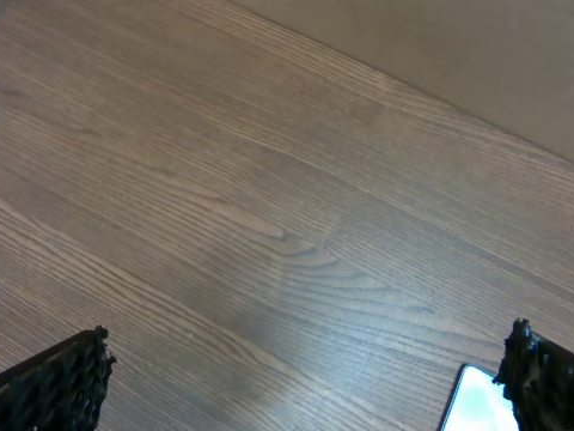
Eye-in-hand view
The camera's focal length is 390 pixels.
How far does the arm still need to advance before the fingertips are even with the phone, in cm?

19

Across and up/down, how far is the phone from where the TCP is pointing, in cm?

19 to the right, 28 down

